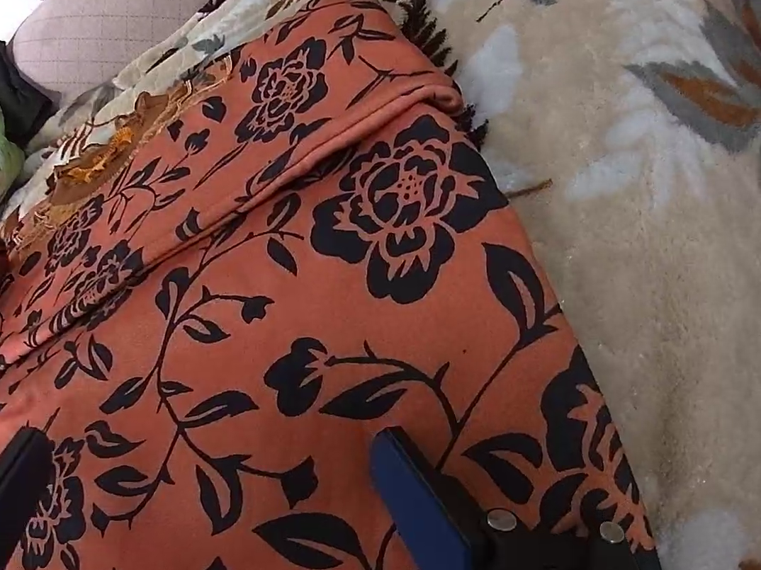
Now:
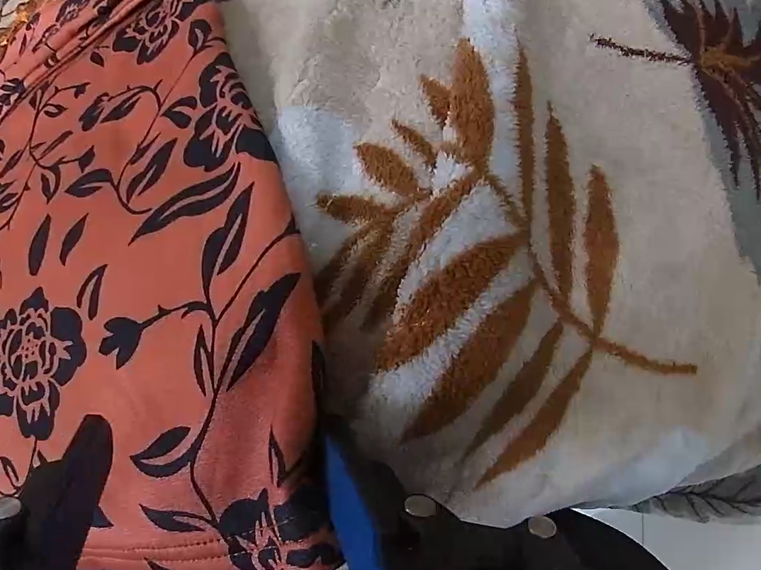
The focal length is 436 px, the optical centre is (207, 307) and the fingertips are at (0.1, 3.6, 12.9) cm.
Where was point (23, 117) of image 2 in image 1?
[144, 320]
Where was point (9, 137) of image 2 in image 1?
[119, 346]
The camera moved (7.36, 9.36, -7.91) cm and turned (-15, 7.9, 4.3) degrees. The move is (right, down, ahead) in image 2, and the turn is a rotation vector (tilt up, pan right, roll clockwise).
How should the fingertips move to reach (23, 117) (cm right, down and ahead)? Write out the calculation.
In image 1: (144, 320)
Lens distortion: too large to triangulate
Depth ≈ 26.7 cm
Right of the camera ≈ -12.9 cm
Down from the camera ≈ -13.4 cm
From the fingertips = (right, down, depth) - fingertips = (-12.9, -13.4, 26.7) - (0.1, 3.6, 12.9) = (-13.0, -17.0, 13.8) cm
If I closed now, would that point be between the fingertips? no
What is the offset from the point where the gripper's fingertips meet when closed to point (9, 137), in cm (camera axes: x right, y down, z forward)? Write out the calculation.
In image 1: (119, 346)
Lens distortion: too large to triangulate
Depth ≈ 27.5 cm
Right of the camera ≈ -14.3 cm
Down from the camera ≈ -12.4 cm
From the fingertips = (right, down, depth) - fingertips = (-14.3, -12.4, 27.5) - (0.1, 3.6, 12.9) = (-14.4, -16.0, 14.6) cm
If I closed now, would that point be between the fingertips? no
